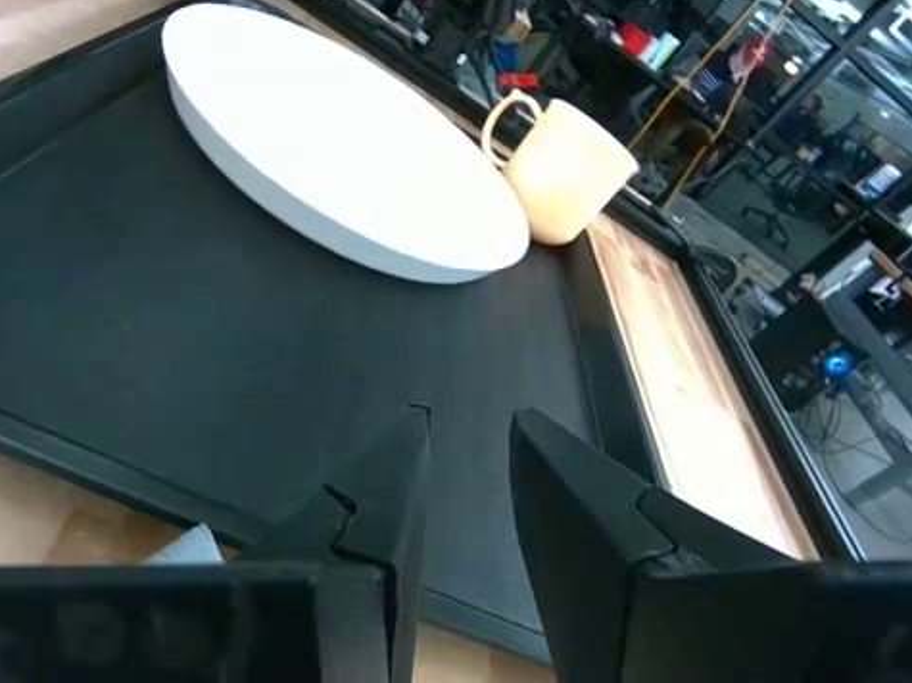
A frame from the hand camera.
Query: Measure how far the tray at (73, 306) is from the gripper's fingertips.
A. 178 millimeters
B. 275 millimeters
Result: A. 178 millimeters
